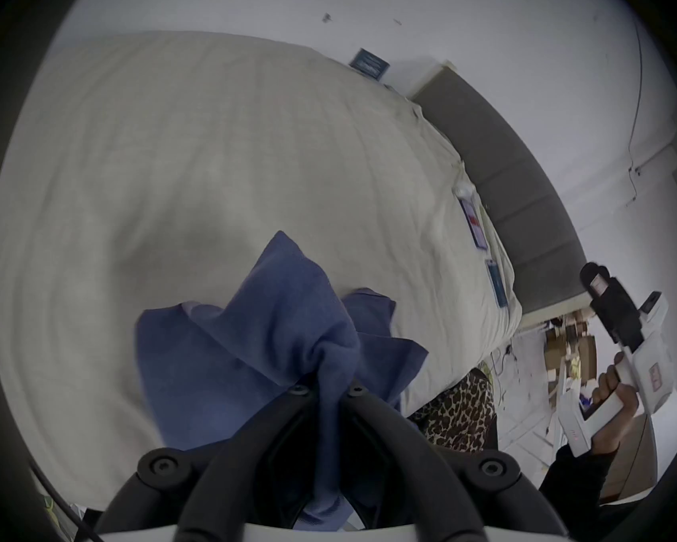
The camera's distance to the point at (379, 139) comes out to 49.1 cm.
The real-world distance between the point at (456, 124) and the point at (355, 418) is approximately 106.2 cm.
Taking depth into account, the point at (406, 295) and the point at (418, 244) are 12.2 cm apart.
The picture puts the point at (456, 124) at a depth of 73.5 cm.
